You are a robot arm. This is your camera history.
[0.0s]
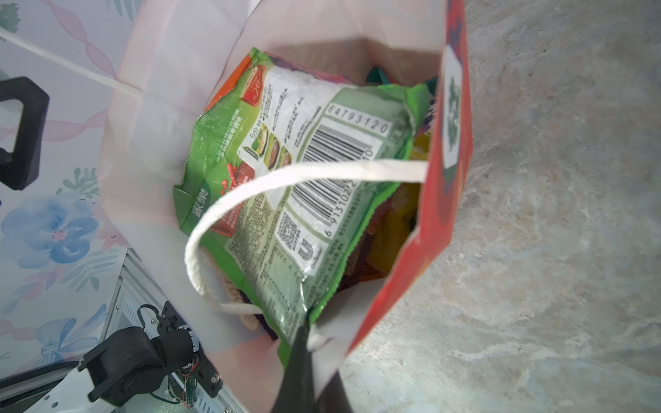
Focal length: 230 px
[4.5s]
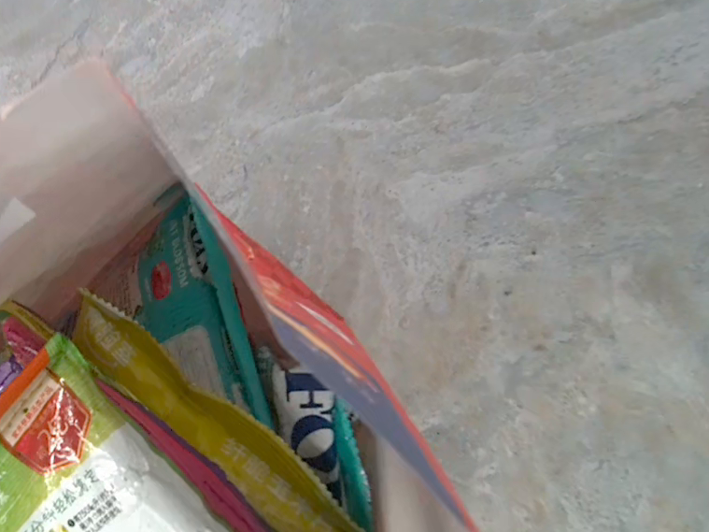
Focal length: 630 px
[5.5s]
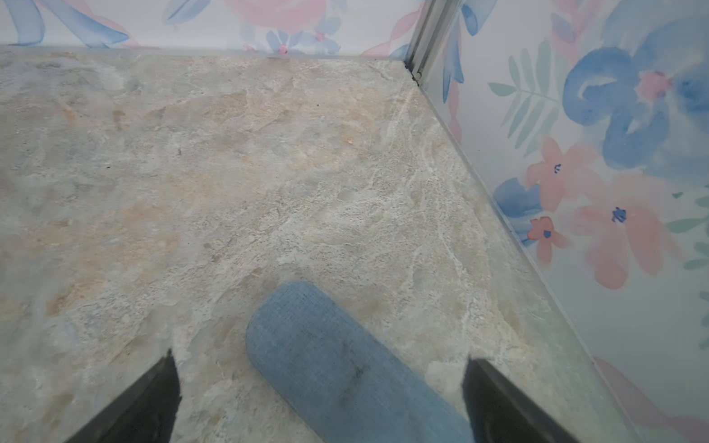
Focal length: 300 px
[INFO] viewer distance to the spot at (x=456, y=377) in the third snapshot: 237 millimeters
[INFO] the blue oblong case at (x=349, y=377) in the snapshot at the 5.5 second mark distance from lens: 185 millimeters
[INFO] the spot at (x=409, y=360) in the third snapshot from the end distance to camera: 278 millimeters
